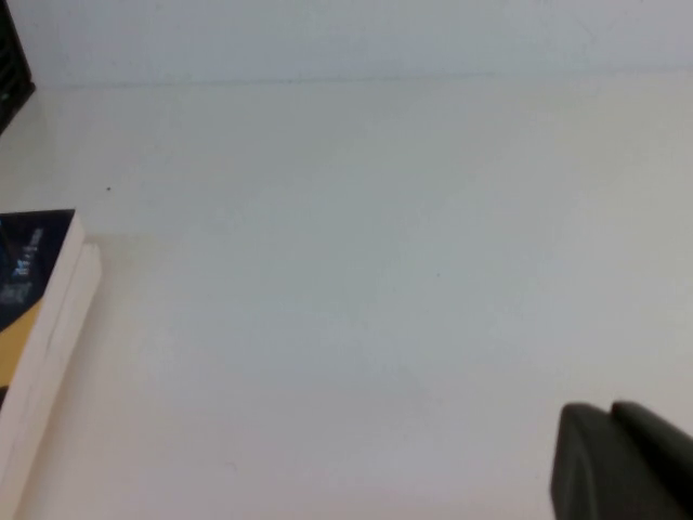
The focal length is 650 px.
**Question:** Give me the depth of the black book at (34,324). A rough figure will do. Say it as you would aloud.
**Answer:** two hundred eighty-five millimetres

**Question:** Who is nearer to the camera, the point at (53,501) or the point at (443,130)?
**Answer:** the point at (53,501)

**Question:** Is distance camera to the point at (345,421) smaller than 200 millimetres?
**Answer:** no

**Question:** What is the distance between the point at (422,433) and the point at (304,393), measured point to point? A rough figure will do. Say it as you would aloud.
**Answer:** fifty-nine millimetres

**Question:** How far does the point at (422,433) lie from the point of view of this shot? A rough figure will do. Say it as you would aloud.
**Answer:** two hundred ninety-five millimetres

